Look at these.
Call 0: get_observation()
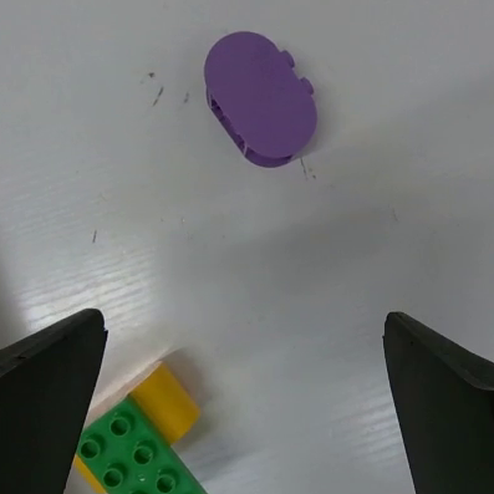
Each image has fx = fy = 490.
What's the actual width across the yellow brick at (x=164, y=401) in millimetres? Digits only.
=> 32
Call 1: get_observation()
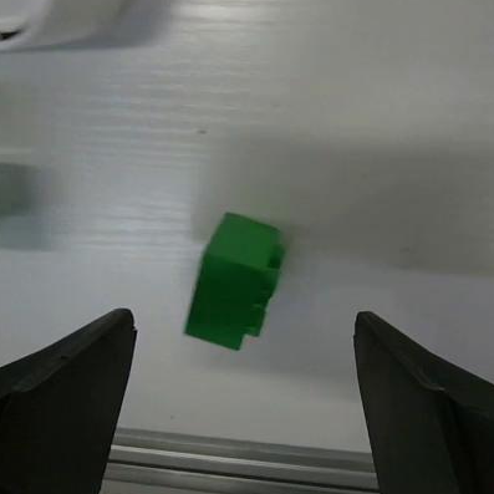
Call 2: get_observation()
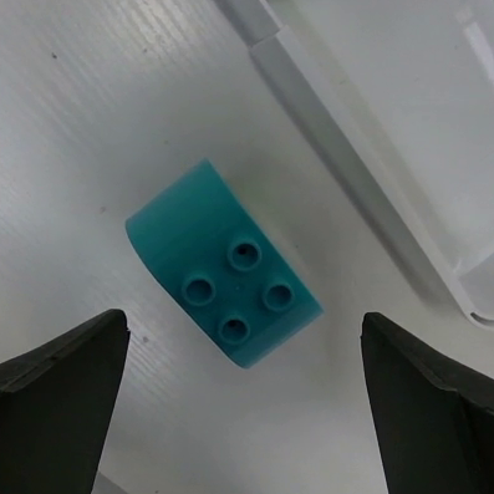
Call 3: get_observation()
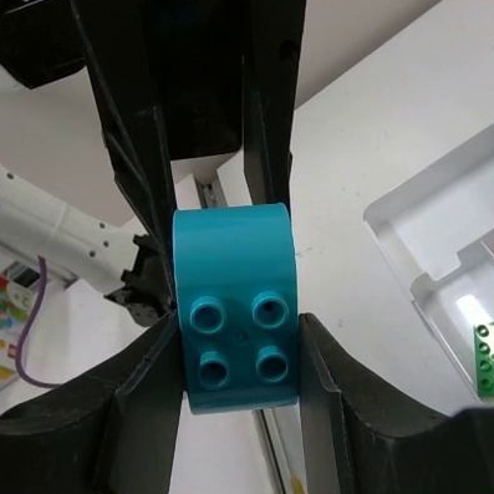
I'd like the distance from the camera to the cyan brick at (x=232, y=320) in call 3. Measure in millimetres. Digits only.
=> 129
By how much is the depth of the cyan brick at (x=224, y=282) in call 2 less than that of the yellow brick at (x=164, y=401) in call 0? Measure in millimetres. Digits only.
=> 91
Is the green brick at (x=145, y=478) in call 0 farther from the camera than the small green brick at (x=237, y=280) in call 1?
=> Yes.
